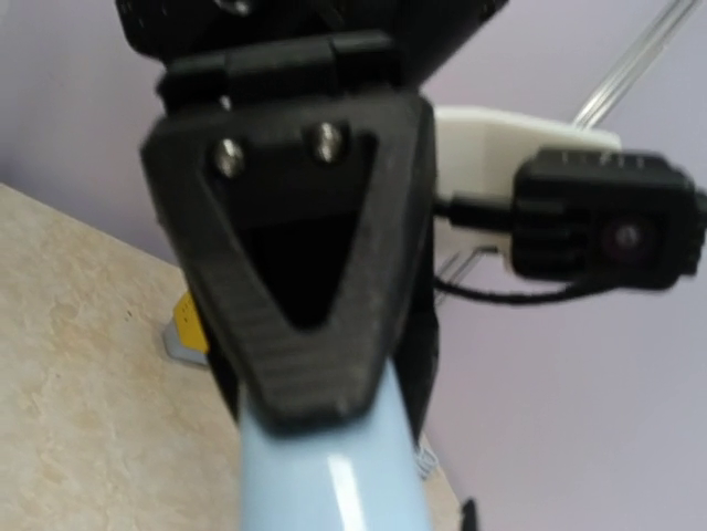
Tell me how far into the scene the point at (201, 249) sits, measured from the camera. 9.8 centimeters
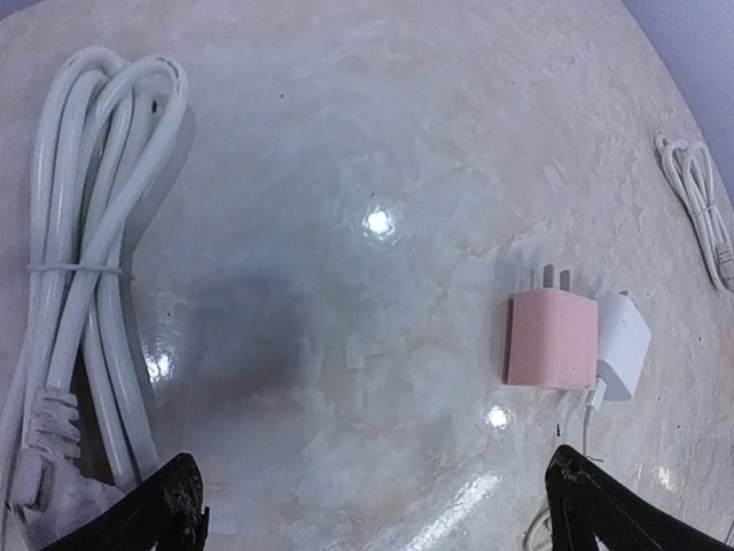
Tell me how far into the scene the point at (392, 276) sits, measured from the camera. 16.0 centimeters
